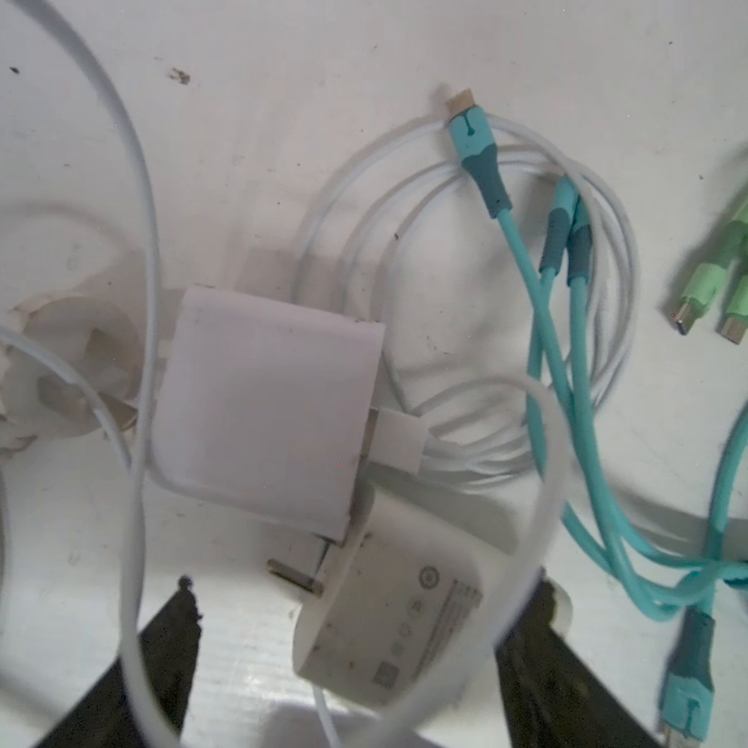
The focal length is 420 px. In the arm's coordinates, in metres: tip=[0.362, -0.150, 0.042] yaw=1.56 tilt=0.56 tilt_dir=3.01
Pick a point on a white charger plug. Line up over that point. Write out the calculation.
White charger plug: at (394, 628)
Going straight down, the gripper lands at: (336, 592)
Error right in the image ≈ 0.014 m
Error up in the image ≈ -0.009 m
Image right, in the arm's axes = (cos(yaw), sin(yaw)) = (cos(1.56), sin(1.56)) = (0.011, 1.000)
Image up, in the arm's axes = (-sin(yaw), cos(yaw)) = (-1.000, 0.011)
Move = error right * image right + error up * image up = 0.014 * (0.011, 1.000) + (-0.009) * (-1.000, 0.011) = (0.009, 0.014) m
New position = tip + move = (0.362, -0.150) + (0.009, 0.014) = (0.371, -0.136) m
Length of the move = sqrt(0.009^2 + 0.014^2) = 0.017 m
Lined up before moving (within 0.02 m)? 0.017 < 0.02, so yes
